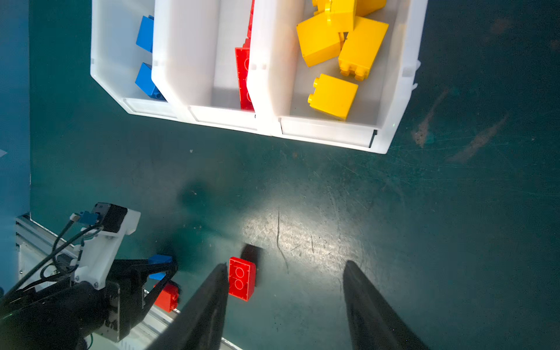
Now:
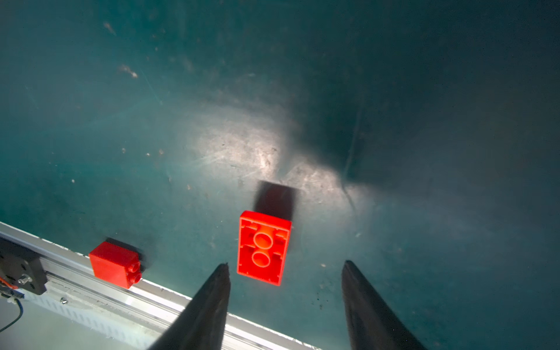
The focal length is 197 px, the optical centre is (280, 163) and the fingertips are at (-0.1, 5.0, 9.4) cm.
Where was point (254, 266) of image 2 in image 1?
[235, 288]
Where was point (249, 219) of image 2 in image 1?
[234, 260]
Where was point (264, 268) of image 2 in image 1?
[240, 290]
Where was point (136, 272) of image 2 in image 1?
[175, 300]
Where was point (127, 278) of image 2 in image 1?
[170, 304]
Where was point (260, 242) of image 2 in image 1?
[238, 273]
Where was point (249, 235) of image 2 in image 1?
[233, 269]
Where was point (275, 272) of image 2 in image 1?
[245, 292]
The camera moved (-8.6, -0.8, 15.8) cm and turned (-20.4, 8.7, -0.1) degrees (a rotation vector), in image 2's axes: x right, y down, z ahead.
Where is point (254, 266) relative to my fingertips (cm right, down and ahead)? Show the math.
Match in image 1: (235, 288)
Lens distortion: small, but non-square pixels can throw off triangulation
Depth by eye ≈ 13.5 cm
Right of the camera ≈ -1.8 cm
Down from the camera ≈ 6.6 cm
From the fingertips = (right, down, depth) − fingertips = (-1.8, 6.6, 13.5) − (-0.1, 5.0, 9.4) = (-1.7, 1.6, 4.1) cm
Between the fingers? no
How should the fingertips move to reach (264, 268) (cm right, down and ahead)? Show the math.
Match in image 1: (240, 290)
Lens distortion: small, but non-square pixels can throw off triangulation
Depth by eye ≈ 13.5 cm
Right of the camera ≈ -1.1 cm
Down from the camera ≈ 6.8 cm
From the fingertips = (right, down, depth) − fingertips = (-1.1, 6.8, 13.5) − (-0.1, 5.0, 9.4) = (-1.0, 1.8, 4.1) cm
Between the fingers? no
